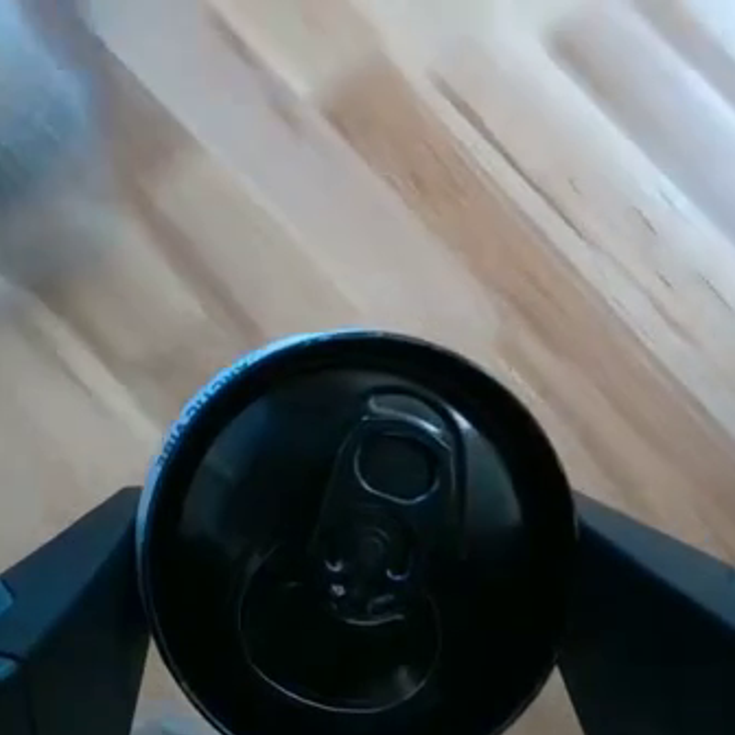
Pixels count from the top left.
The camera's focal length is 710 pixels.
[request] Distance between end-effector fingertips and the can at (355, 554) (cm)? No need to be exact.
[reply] 2cm
